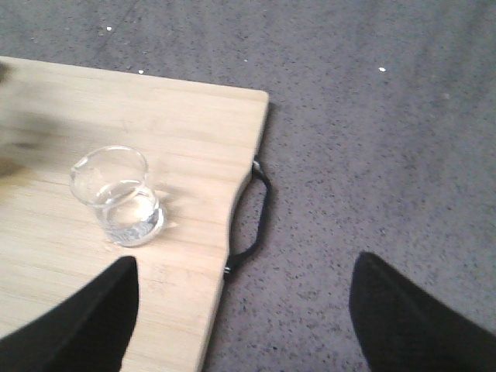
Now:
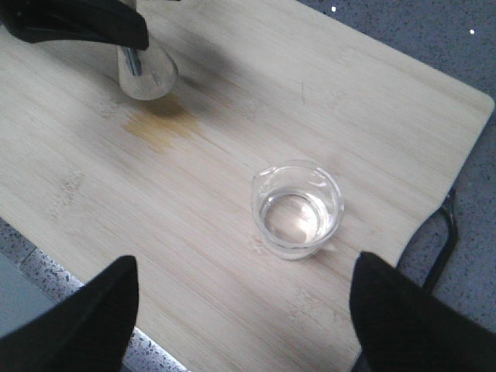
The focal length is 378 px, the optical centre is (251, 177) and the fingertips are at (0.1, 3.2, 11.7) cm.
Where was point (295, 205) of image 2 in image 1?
[133, 202]
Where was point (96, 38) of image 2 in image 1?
out of view
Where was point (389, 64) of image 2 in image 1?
[187, 91]
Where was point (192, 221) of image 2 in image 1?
[43, 247]
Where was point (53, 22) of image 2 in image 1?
out of view
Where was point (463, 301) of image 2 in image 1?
[293, 232]
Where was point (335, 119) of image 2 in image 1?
[156, 136]
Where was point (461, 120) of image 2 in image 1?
[248, 110]
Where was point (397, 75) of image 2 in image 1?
[194, 96]
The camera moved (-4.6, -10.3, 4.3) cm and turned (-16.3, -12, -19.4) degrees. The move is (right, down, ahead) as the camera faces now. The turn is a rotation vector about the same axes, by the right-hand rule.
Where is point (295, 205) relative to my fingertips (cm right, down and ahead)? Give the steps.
Same point in image 1: (133, 202)
Lens distortion: small
Without the rotation = (133, 202) rotated by (16.3, 12, 19.4) degrees = (229, 68)
Parallax in y = 68 − 205 = -137 px
Pixels from centre = 68 − 177 = -109 px
Depth = (focal length × move down − pixels from centre × move ahead) / parallax = (378 × (-10.3) − (-109) × 4.3) / (-137) = (-3893.4 − (-468.7)) / (-137) = -3424.7 / (-137) = 25.0 cm
Right of the camera = (x − centre x) × depth / focal length = (295 − 251) × 25.0 / 378 = 2.9 cm
Down from the camera = (y − centre y) × depth / focal length = (205 − 177) × 25.0 / 378 = 1.9 cm
Offset = (right, down, depth) − fingertips = (2.9, 1.9, 25.0) − (0.1, 3.2, 11.7) = (2.8, -1.3, 13.3) cm
If I closed now, would that point be between the fingertips? no
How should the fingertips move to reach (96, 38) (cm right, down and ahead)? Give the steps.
Same point in image 1: out of view, so can't triangulate
Estimated depth ≈ 20.0 cm
Right of the camera = (x − centre x) × depth / focal length = (96 − 251) × 20.0 / 378 = -8.2 cm
Down from the camera = (y − centre y) × depth / focal length = (38 − 177) × 20.0 / 378 = -7.4 cm
Offset = (right, down, depth) − fingertips = (-8.2, -7.4, 20.0) − (0.1, 3.2, 11.7) = (-8.3, -10.6, 8.3) cm
If I closed now, would that point be between the fingertips? no
